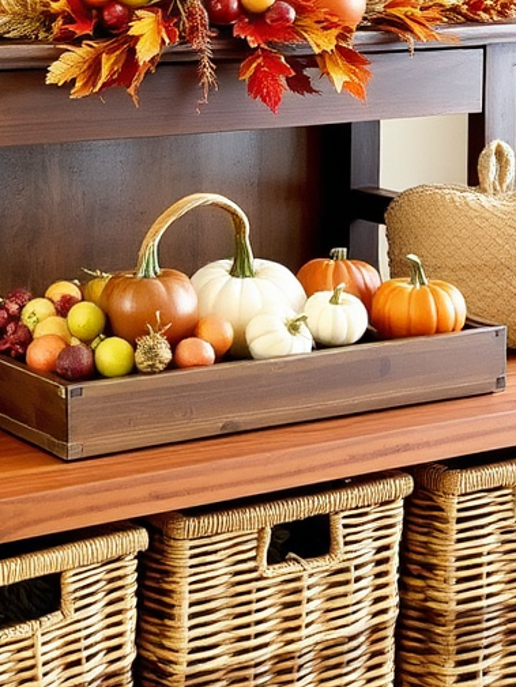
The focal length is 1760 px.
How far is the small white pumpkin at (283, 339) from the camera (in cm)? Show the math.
Opposite edges: (245, 336), (312, 336)
Physical size ≈ 8.4 cm
Size in the image = 312 - 245 = 67 px
Distance = focal length * physical size / size in the image = 1760 * 8.4 / 67 = 220.7 cm
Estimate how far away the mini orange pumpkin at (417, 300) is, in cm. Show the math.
Opposite edges: (369, 305), (466, 305)
Physical size ≈ 12.9 cm
Size in the image = 466 - 369 = 97 px
Distance = focal length * physical size / size in the image = 1760 * 12.9 / 97 = 234.1 cm
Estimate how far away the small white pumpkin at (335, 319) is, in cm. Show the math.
Opposite edges: (323, 290), (348, 344)
Physical size ≈ 7.8 cm
Size in the image = sqrt((348 - 323)^2 + (344 - 290)^2) = 60 px
Distance = focal length * physical size / size in the image = 1760 * 7.8 / 60 = 228.8 cm
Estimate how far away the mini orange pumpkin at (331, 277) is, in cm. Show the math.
Opposite edges: (300, 267), (380, 284)
Physical size ≈ 11.1 cm
Size in the image = sqrt((380 - 300)^2 + (284 - 267)^2) = 82 px
Distance = focal length * physical size / size in the image = 1760 * 11.1 / 82 = 238.2 cm
